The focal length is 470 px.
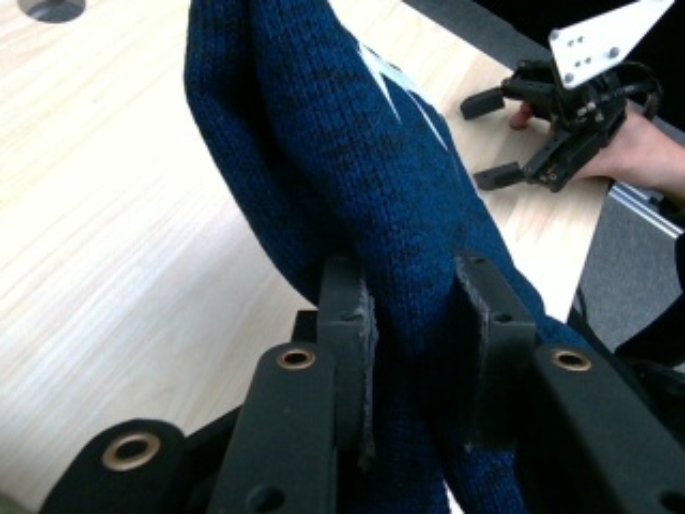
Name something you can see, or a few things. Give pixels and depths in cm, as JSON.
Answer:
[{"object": "knit", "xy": [360, 180], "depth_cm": 8.8}]

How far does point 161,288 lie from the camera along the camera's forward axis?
32.5cm

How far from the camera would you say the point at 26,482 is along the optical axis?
266 mm

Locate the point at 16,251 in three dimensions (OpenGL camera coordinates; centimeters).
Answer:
(-21.4, 0.4, -31.4)

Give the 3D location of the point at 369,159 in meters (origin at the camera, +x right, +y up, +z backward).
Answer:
(0.005, 0.019, -0.088)

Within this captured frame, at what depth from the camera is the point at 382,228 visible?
0.292 ft

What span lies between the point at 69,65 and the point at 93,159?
9.4 cm

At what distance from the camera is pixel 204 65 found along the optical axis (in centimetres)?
9.6

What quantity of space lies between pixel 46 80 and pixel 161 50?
93 mm

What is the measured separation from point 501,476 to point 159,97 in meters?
0.390

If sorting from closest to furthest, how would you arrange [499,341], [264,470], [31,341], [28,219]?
[264,470] < [499,341] < [31,341] < [28,219]

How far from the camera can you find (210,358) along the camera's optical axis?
31.3 centimetres

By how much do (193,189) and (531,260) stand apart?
29.1 centimetres

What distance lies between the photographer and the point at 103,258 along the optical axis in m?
0.325

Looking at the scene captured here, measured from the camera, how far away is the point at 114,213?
33.9 centimetres

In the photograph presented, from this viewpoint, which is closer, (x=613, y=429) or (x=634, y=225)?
(x=613, y=429)

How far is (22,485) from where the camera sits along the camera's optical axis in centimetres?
26.5

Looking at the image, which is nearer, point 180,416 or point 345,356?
point 345,356
